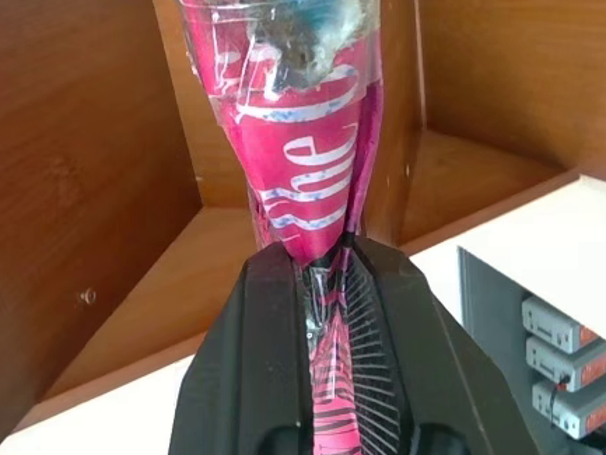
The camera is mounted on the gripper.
Prompt: How far does the book at pixel (287, 79) lie from the point of view of this shot in cm? Just the number.
Response: 7.1

Prompt: ok so the spot at pixel (323, 426) and the spot at pixel (301, 237), which one is further away from the camera in this shot
Response: spot at pixel (323, 426)

Prompt: what depth is the spot at pixel (321, 290) at
Answer in cm. Just the number.
Response: 9.4

Prompt: In this picture, how far from the camera is the spot at pixel (291, 165) in cm? Just the number.
Response: 7.9

Prompt: how far away is the spot at pixel (329, 412) from the camera in this shot
Answer in cm. Just the number.
Response: 10.7

Prompt: What's the depth of the spot at pixel (111, 373) in this frame in cm? Just the number.
Response: 24.1

Prompt: Distance of the spot at pixel (337, 139) from the lens in cm? Just the number.
Response: 7.8

Prompt: Kindly provide the distance between the book at pixel (287, 79) and the spot at pixel (301, 237). Answer in cm. Just the number.
Response: 2.7

